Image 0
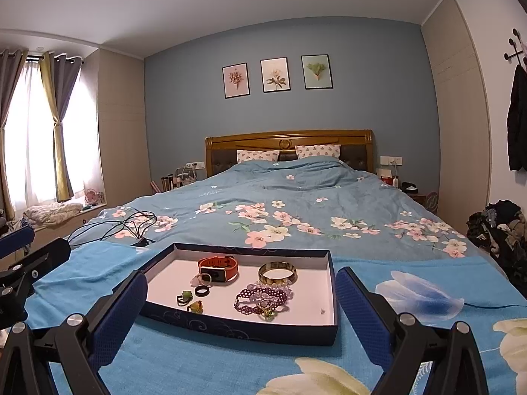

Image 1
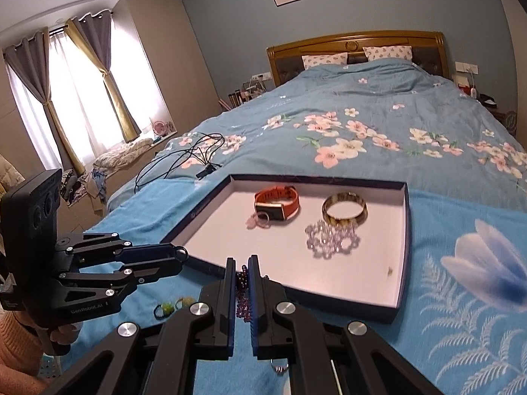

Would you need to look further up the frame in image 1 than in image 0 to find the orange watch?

yes

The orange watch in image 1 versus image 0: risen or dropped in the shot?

risen

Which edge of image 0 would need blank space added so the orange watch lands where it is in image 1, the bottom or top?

bottom

